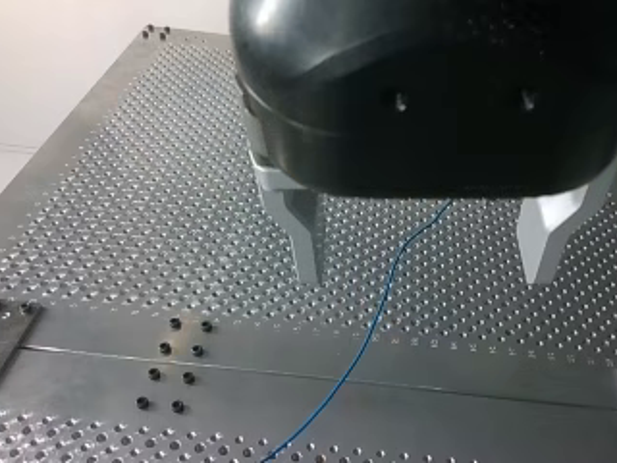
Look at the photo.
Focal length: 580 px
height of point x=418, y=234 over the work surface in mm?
About 15 millimetres

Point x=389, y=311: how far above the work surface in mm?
About 0 millimetres

